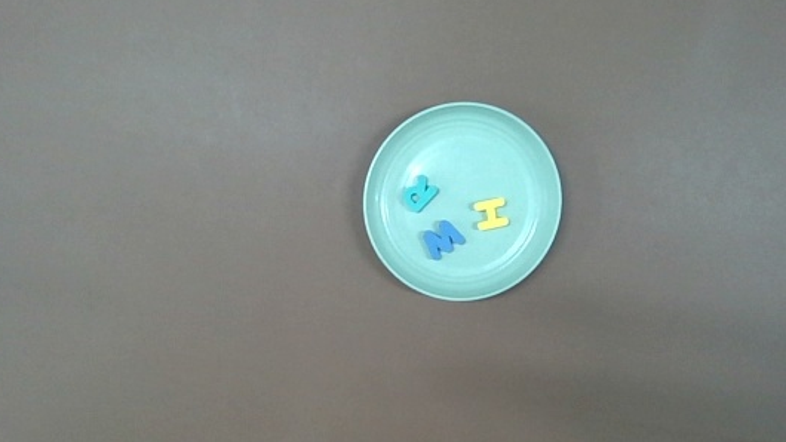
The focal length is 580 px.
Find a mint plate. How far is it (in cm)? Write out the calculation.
Location: (461, 202)
Endpoints: (364, 201), (562, 201)
Apparent size = 562 − 364 = 198 px
Actual size ≈ 20.1 cm
Distance = focal length × actual size ÷ apparent size = 580 × 20.1 ÷ 198 = 58.9 cm
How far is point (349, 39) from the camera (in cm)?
58.6
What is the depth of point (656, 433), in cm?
63.8
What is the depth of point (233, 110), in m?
0.604
